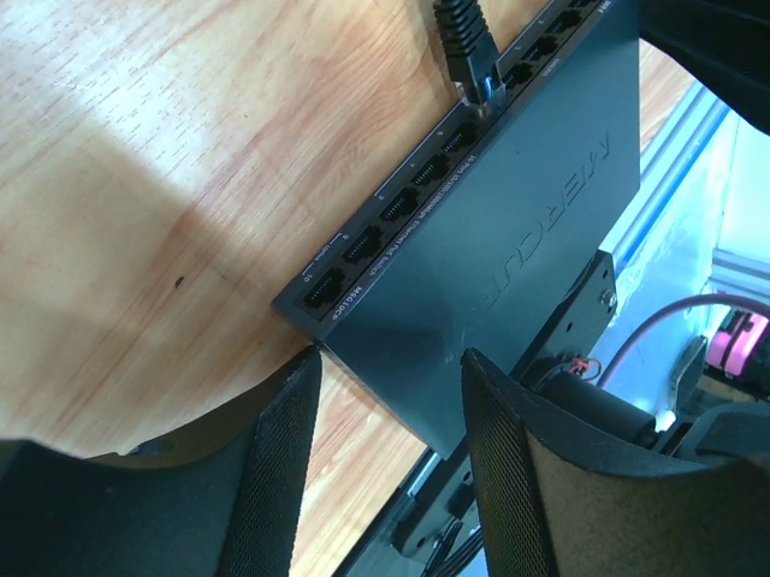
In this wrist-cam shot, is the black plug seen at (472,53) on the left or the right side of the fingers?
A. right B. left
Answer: A
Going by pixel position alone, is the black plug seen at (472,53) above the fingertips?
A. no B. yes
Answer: B
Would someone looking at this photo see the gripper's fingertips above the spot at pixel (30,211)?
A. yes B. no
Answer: B
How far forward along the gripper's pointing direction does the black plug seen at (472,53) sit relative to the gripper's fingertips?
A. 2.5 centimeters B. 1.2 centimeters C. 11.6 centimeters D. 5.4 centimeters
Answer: D
